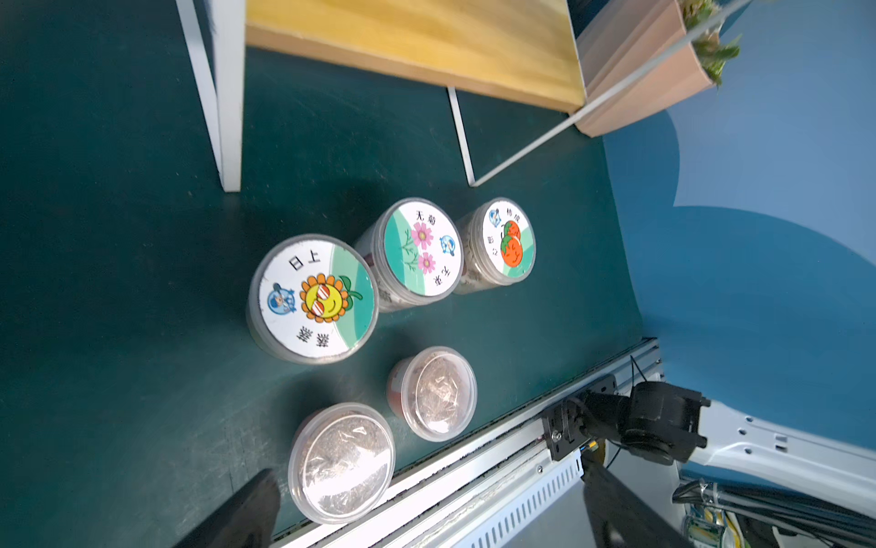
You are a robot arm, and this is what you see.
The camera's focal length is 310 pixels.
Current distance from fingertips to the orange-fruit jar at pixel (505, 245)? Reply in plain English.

About 24.9 cm from the orange-fruit jar at pixel (505, 245).

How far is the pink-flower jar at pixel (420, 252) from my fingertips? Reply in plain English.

17.9 cm from the fingertips.

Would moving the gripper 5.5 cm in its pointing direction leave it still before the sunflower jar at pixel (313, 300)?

Yes

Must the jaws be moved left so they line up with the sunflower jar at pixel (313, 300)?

Yes

